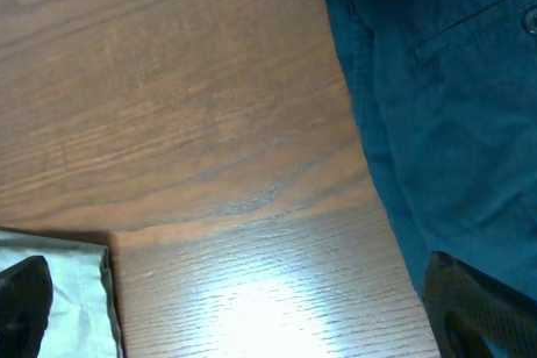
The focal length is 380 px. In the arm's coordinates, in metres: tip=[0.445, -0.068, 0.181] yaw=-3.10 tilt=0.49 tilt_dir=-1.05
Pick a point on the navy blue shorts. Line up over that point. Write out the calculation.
Navy blue shorts: pixel (471, 16)
Spot straight below the gripper: (297, 195)
Offset right in the image ≈ 0.108 m
Offset up in the image ≈ 0.117 m
Image right, in the arm's axes = (cos(yaw), sin(yaw)) = (cos(-3.10), sin(-3.10)) = (-0.999, -0.042)
Image up, in the arm's axes = (-sin(yaw), cos(yaw)) = (0.042, -0.999)
Move = offset right * image right + offset up * image up = 0.108 * (-0.999, -0.042) + 0.117 * (0.042, -0.999) = (-0.103, -0.121) m
Goal = tip + move = (0.445, -0.068) + (-0.103, -0.121) = (0.342, -0.189) m
Distance to move = sqrt((-0.103)^2 + (-0.121)^2) = 0.159 m
Lined up to begin with (within 0.02 m)? 0.159 >= 0.02, so no
